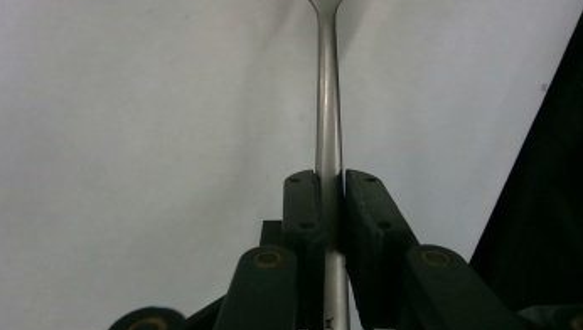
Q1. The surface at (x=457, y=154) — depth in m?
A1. 0.151

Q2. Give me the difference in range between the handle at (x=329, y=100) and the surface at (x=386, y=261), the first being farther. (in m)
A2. 0.033

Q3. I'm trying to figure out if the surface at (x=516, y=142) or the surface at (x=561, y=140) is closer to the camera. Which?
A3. surface at (x=516, y=142)

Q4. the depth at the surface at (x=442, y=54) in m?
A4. 0.151

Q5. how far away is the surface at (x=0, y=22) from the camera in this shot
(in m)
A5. 0.130

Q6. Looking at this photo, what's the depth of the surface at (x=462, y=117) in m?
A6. 0.152

